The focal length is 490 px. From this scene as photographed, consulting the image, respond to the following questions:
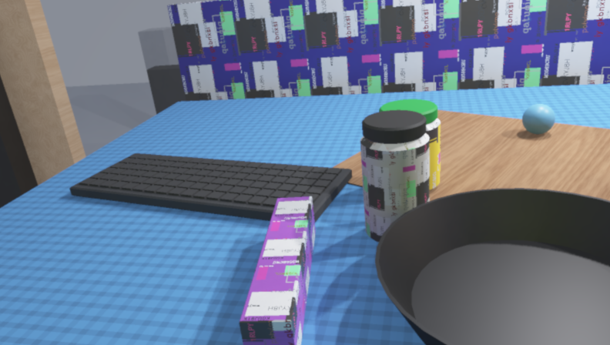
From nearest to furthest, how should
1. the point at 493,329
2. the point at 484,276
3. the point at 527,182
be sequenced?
the point at 493,329, the point at 484,276, the point at 527,182

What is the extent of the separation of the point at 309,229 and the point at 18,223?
39.1cm

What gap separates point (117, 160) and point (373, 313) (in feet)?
1.821

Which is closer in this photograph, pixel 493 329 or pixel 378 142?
pixel 493 329

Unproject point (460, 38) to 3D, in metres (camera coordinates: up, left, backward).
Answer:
(0.271, -0.314, -0.998)

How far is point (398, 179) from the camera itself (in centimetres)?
44.3

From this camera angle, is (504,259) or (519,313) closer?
(519,313)

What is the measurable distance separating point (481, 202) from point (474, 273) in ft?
0.260

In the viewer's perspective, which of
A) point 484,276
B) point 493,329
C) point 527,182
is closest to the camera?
point 493,329

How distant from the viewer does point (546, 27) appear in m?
0.955

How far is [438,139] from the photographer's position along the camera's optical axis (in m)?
0.555

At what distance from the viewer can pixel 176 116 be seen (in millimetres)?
1012

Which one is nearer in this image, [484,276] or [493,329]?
[493,329]

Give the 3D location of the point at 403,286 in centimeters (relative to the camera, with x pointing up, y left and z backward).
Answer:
(-9.2, -7.9, -39.5)

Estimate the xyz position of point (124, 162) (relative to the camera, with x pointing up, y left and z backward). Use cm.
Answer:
(1.4, 26.6, -72.8)

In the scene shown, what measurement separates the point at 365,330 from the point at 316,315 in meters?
0.043

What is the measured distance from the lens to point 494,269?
16.62 inches

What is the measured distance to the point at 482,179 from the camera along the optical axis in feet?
1.938

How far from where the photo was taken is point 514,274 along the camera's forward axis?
1.356ft

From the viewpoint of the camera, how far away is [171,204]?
0.599m

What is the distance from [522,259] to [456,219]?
6.6 cm

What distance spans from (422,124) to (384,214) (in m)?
0.090

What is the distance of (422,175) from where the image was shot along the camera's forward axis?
45.0cm
